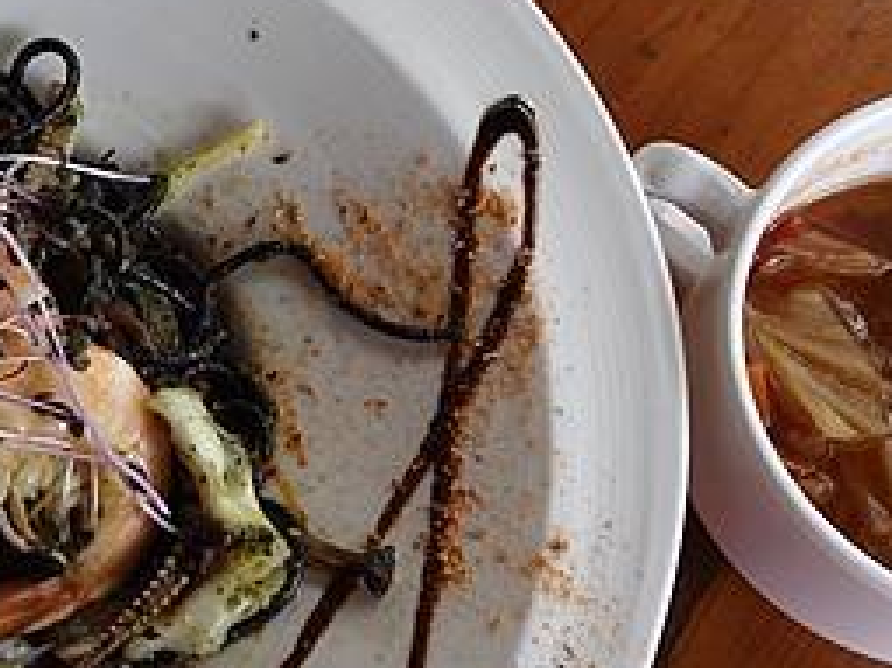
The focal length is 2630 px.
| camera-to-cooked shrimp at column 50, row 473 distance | 48.4 cm |
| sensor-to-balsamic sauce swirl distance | 46.6 cm |
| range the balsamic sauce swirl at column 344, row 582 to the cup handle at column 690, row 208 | 9.8 cm |
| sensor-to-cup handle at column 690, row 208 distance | 48.9 cm |
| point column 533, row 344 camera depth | 46.2 cm |
